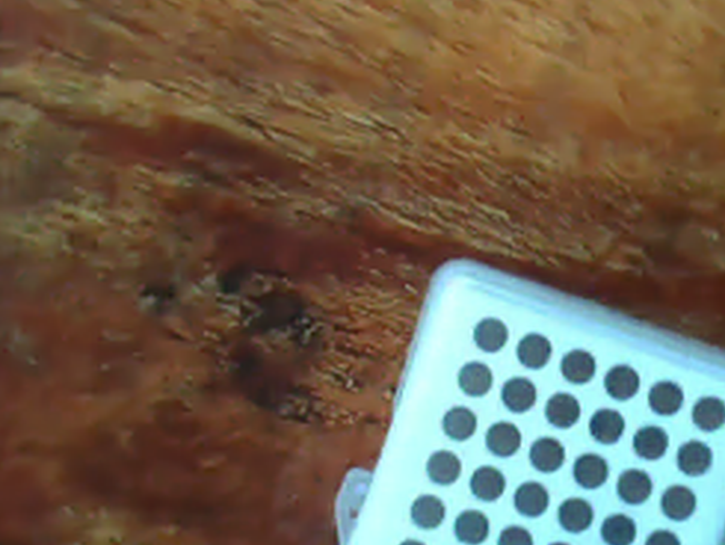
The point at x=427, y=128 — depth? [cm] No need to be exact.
I'd estimate 36 cm.
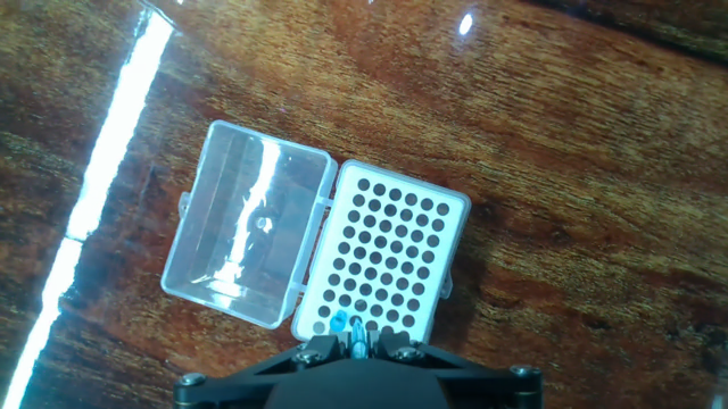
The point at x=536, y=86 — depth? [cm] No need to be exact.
I'd estimate 38 cm.
